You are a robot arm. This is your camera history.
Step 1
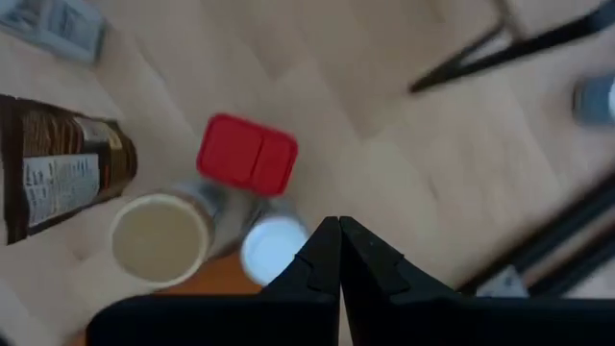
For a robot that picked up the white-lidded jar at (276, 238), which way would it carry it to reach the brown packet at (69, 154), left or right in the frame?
Left

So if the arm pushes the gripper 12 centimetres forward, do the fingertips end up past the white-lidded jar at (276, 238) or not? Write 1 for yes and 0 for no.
1

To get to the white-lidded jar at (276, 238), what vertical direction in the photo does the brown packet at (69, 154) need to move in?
Down

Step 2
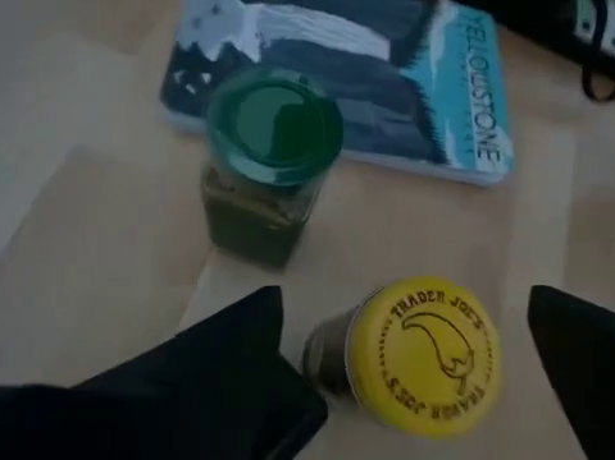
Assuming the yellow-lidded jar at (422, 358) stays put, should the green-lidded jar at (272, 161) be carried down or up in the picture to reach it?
Down

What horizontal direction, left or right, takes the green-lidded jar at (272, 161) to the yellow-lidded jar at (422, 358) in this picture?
Right

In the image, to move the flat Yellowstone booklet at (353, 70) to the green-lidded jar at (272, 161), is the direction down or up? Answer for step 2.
Down

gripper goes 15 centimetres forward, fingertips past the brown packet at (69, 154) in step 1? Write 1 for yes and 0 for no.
1

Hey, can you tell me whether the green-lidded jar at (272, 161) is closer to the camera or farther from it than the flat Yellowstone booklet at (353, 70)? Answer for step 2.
Closer

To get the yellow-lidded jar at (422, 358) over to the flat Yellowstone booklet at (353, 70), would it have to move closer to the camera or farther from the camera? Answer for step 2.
Farther

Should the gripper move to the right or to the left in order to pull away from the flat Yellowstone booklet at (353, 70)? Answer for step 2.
Right

